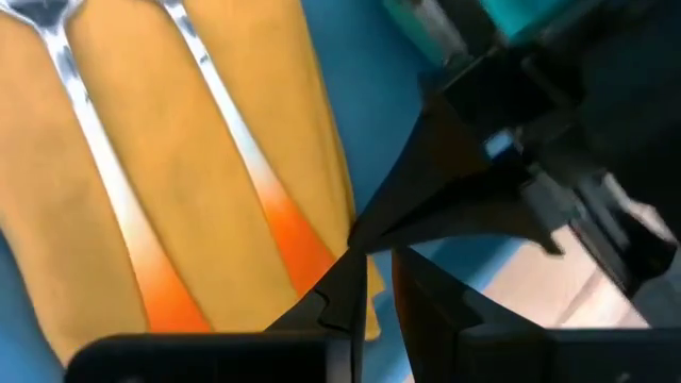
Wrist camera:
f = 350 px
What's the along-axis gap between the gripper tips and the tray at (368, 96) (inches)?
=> Roughly 3 inches.
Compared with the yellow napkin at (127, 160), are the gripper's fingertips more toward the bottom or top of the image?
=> The gripper's fingertips are closer to the bottom edge than the yellow napkin at (127, 160).
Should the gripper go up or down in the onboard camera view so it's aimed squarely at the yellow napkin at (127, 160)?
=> Up from the camera's view.
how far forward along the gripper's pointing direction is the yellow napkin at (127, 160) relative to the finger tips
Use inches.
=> Approx. 1 inch.
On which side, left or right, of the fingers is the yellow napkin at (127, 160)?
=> I'm going with left.
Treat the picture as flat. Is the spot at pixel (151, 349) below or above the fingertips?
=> The spot at pixel (151, 349) appears below the fingertips in the picture.
